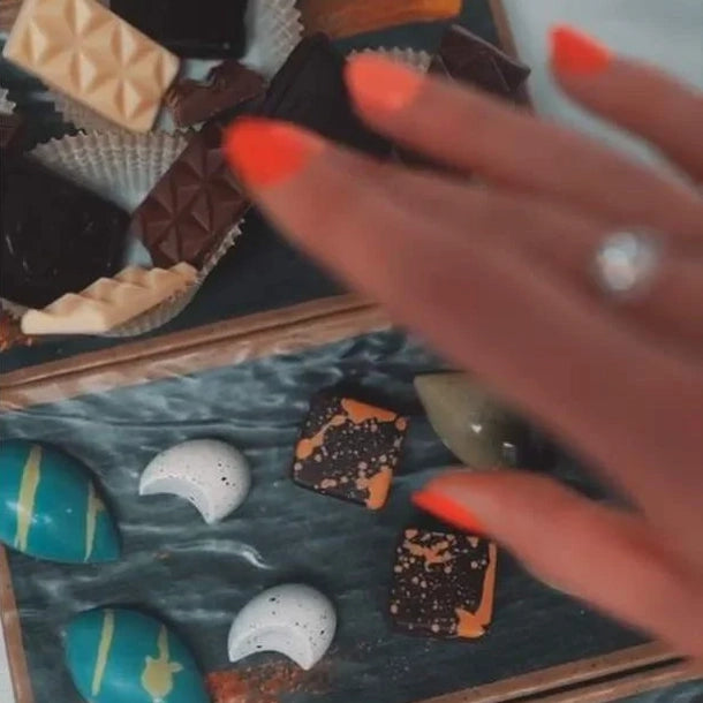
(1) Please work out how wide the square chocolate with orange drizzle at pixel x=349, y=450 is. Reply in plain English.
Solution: To fit around the square chocolate with orange drizzle at pixel x=349, y=450, the fingers should spread 27 mm.
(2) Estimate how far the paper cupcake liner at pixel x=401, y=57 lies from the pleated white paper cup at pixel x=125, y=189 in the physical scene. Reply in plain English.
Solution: The Euclidean distance from the pleated white paper cup at pixel x=125, y=189 to the paper cupcake liner at pixel x=401, y=57 measures 88 mm.
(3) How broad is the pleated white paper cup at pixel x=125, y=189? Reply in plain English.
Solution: The width of the pleated white paper cup at pixel x=125, y=189 is 56 mm.
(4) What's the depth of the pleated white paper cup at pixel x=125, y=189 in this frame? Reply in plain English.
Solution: The camera is separated from the pleated white paper cup at pixel x=125, y=189 by 543 mm.
